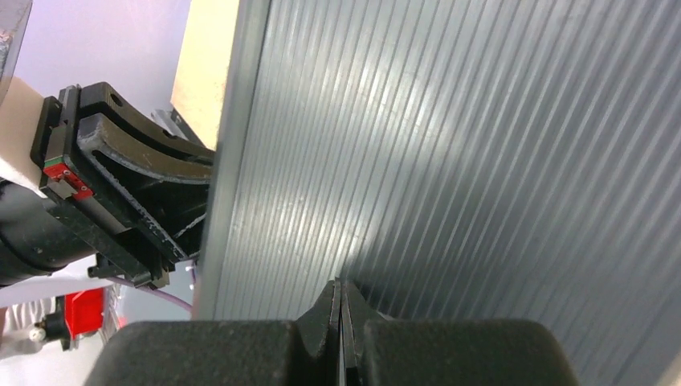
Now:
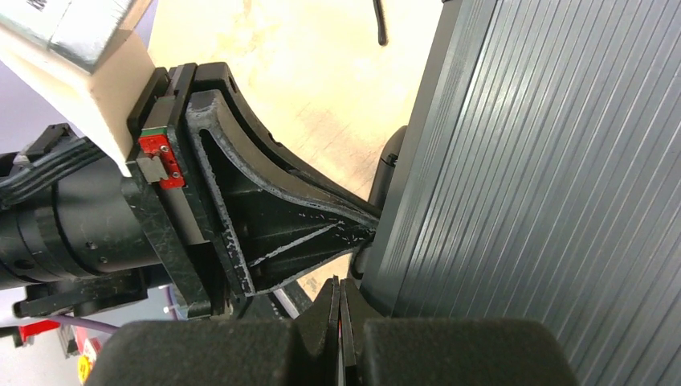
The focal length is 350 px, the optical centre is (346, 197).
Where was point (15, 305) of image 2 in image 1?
[89, 269]
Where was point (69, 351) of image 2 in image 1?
hidden
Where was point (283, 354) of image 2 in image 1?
on the gripper
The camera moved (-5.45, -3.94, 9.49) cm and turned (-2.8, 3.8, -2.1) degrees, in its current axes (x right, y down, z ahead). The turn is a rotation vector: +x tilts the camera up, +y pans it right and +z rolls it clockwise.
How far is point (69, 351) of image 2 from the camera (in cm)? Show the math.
Match in image 1: hidden, so can't triangulate
Depth by eye: about 97.3 cm
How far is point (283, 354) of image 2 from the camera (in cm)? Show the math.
Match in image 1: it moves with the camera, so can't triangulate
Depth by eye: about 3.1 cm
